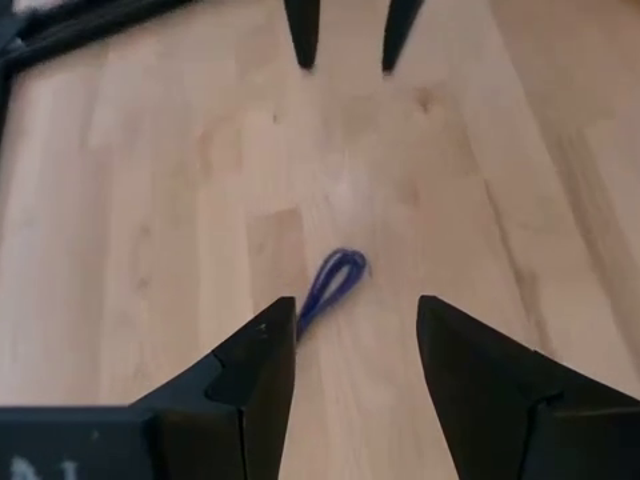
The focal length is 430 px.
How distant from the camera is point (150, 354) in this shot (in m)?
0.345

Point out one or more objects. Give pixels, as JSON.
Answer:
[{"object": "cable", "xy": [327, 286]}]

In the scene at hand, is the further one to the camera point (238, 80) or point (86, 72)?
point (86, 72)

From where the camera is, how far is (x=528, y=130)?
31.0 cm

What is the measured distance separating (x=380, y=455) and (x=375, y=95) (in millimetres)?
273

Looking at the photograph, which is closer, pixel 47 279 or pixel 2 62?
pixel 47 279

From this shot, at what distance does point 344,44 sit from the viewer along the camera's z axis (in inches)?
15.40

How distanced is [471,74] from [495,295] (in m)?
0.179

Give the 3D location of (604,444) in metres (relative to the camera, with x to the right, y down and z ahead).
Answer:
(0.031, 0.023, 0.047)

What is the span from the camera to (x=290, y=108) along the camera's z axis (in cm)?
38.6

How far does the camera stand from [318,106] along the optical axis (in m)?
0.377

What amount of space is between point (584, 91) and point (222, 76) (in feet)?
1.033

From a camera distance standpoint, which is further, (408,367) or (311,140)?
(311,140)

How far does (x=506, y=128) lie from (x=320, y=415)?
0.797 feet

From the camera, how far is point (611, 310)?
255mm

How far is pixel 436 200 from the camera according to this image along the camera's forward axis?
314 mm

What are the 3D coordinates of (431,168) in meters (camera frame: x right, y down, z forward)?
(0.083, -0.053, 0.324)

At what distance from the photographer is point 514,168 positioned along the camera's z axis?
0.304 m
